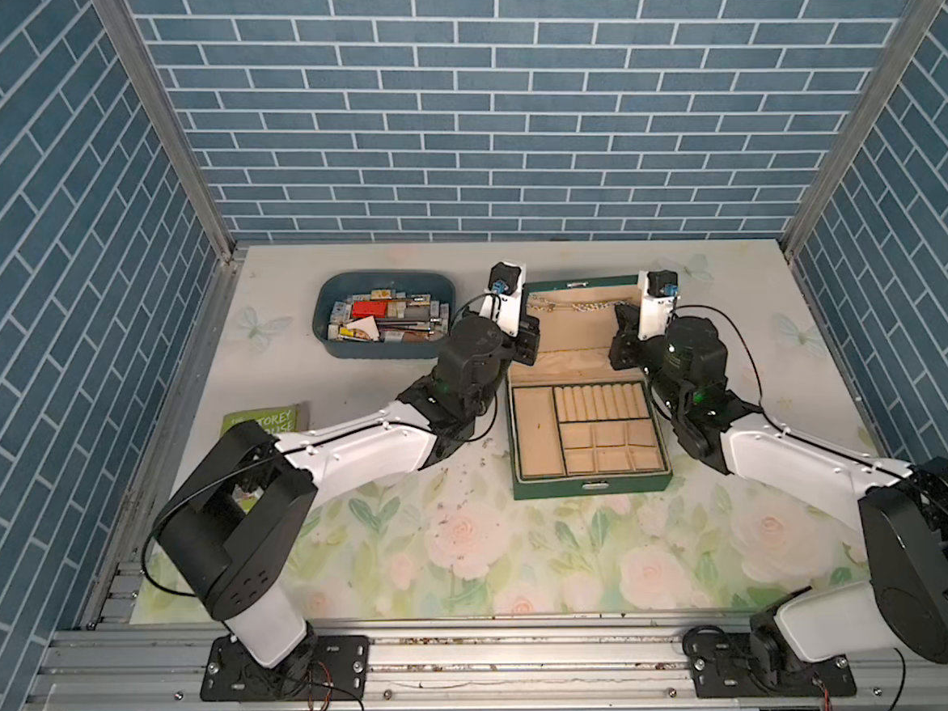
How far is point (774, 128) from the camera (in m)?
1.06
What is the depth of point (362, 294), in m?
1.12
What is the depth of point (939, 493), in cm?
48.6
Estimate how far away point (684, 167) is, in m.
1.13
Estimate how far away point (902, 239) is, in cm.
95.4
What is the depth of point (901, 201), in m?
0.95
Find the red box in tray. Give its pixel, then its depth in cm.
(360, 308), 111.0 cm
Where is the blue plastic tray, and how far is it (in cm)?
(378, 314), 109.2 cm
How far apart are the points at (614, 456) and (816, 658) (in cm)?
34.3
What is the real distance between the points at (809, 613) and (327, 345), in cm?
78.7
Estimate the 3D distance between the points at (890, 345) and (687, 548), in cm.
48.7
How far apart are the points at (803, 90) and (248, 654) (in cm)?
113.1
